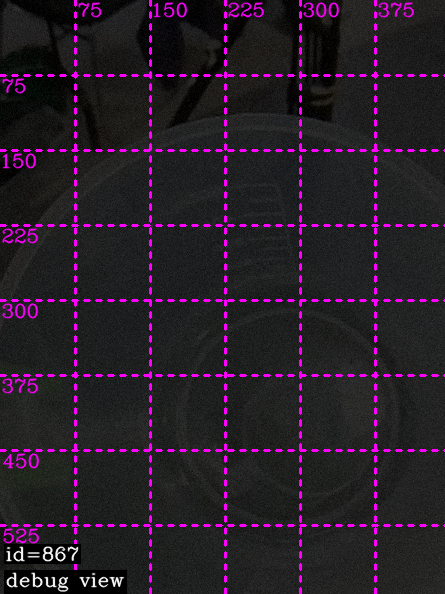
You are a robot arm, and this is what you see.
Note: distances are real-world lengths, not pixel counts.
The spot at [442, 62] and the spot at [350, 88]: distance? About 0.4 meters
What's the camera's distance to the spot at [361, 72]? About 2.0 meters
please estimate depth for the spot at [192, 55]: About 1.9 meters
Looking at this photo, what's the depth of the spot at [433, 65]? About 2.1 meters
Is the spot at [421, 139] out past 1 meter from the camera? Yes
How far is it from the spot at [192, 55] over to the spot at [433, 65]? About 0.9 meters
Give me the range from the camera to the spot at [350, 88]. About 2.0 meters
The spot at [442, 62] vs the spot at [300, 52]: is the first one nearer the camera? No
